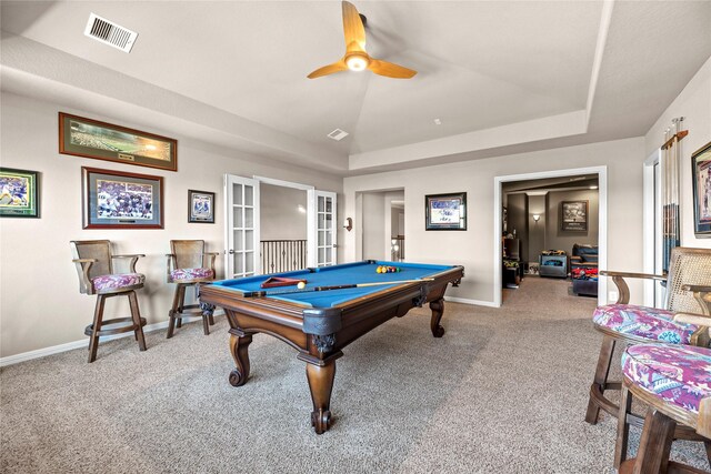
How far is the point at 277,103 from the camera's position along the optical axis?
12.4 ft

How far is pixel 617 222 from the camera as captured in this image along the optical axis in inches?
158

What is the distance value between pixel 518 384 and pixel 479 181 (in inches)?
136

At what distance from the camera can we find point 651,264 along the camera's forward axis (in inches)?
146

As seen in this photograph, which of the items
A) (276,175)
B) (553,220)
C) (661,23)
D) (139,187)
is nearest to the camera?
(661,23)

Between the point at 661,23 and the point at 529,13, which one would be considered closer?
the point at 661,23

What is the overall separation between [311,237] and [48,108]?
3.74 metres

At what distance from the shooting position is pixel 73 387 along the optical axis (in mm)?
2238

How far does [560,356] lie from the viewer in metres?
2.77

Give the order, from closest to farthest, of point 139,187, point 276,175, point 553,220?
point 139,187, point 276,175, point 553,220

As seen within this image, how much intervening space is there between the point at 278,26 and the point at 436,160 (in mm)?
3136

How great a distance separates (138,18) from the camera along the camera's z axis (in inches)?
97.1

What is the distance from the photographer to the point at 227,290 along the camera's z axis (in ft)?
6.57

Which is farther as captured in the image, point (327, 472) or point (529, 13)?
point (529, 13)

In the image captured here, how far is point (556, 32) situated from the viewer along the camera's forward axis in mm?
2473

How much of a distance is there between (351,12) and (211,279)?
300 centimetres

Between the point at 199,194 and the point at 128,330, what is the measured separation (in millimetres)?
1882

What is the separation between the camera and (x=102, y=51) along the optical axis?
2629 mm

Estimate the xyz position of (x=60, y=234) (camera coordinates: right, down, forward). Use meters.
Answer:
(-2.89, -0.02, 2.96)

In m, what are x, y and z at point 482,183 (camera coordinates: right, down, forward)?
(2.07, -0.87, 4.91)

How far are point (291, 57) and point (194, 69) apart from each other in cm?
97

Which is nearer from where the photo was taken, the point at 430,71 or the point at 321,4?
the point at 321,4

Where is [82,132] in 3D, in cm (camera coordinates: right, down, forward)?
(-279, -107, 308)
